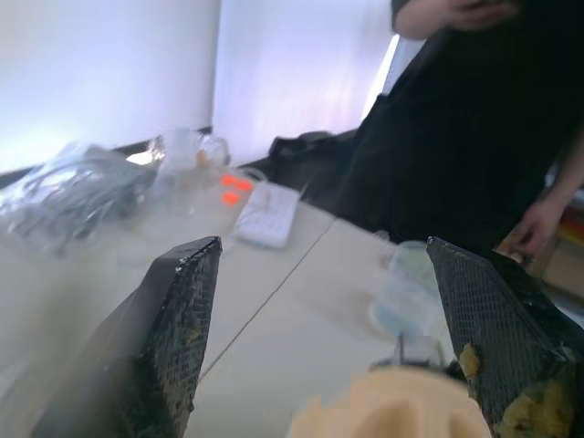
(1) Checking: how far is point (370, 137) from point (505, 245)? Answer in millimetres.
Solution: 424 millimetres
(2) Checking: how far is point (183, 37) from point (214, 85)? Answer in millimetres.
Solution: 176 millimetres
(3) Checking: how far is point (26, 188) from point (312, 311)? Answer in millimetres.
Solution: 464 millimetres
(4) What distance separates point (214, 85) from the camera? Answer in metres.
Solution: 1.035 metres
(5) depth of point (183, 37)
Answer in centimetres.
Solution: 87.5 centimetres
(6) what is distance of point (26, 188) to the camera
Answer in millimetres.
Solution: 534 millimetres
